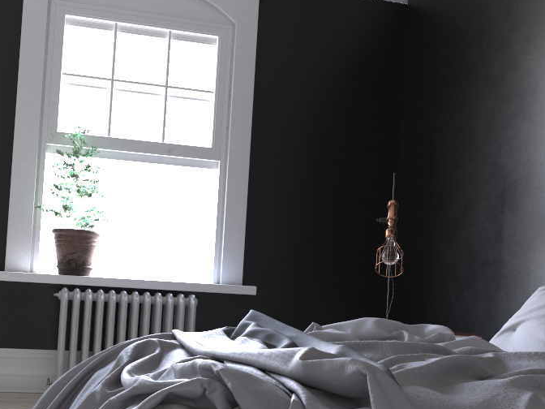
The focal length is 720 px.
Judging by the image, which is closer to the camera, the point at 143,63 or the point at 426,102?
the point at 143,63

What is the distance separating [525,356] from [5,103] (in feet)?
13.9

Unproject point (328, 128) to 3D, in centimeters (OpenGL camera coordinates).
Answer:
(47, 64, -625)

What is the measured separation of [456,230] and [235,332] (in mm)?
2943

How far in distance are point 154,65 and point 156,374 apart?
12.8 ft

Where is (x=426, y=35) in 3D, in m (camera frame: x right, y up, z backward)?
(1.27, 1.39, -6.19)

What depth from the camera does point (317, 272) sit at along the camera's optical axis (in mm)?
6109

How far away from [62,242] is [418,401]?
383cm

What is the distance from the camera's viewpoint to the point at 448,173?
5656 mm

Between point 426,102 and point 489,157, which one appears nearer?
point 489,157

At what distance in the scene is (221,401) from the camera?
5.58 feet

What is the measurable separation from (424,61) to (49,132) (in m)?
3.11

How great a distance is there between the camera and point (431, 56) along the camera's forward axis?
240 inches

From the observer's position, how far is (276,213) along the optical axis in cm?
604

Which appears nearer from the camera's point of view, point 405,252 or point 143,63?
point 143,63

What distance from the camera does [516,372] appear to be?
8.02ft

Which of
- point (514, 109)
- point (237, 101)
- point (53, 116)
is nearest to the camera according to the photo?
point (514, 109)

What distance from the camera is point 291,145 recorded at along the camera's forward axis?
6.13 m

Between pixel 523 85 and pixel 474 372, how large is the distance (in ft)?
9.61

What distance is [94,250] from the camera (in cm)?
532

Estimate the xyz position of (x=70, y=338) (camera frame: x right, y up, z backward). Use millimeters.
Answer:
(-1518, -1005, -5248)

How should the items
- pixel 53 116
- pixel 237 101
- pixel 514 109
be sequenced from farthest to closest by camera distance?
pixel 237 101, pixel 53 116, pixel 514 109

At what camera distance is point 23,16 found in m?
5.40
